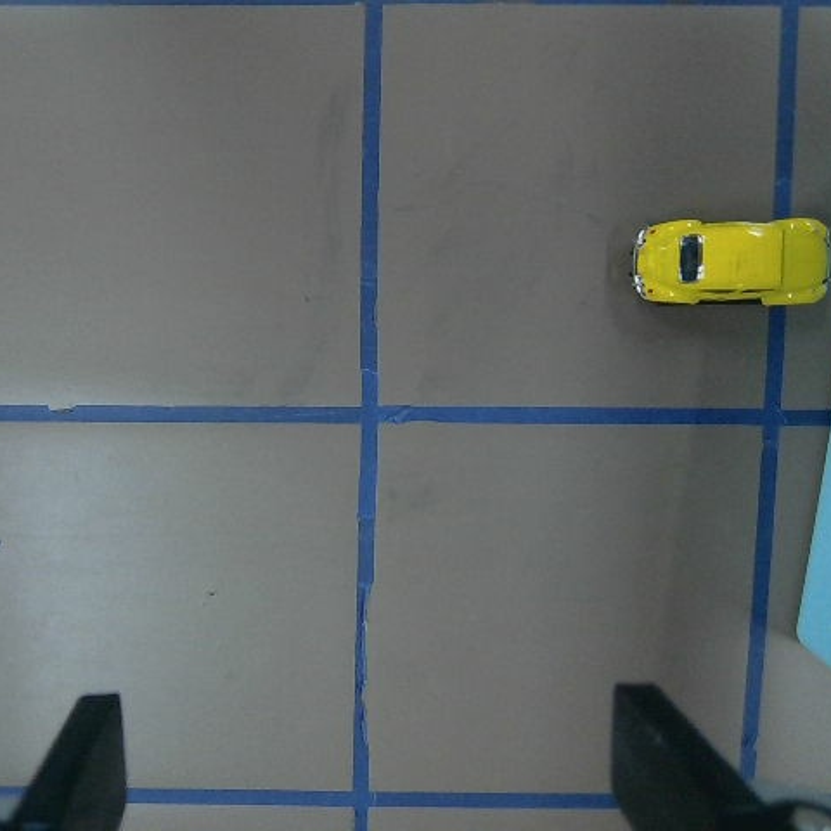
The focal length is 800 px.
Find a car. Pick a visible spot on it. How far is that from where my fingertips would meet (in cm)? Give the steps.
Where the fingertips would meet: pixel (364, 711), depth: about 16.0 cm
Car: pixel (686, 260), depth: about 43.7 cm
Ahead = object depth - fingertip depth = 43.7 - 16.0 = 27.7 cm
Right of the fingertips: about 19.5 cm
Down from the fingertips: about -14.2 cm
Distance = sqrt(ahead^2 + right^2 + down^2) = sqrt(27.7^2 + 19.5^2 + (-14.2)^2) = 36.7 cm
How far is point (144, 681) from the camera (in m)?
0.493
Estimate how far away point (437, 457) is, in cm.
47.8
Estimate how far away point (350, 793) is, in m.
0.497
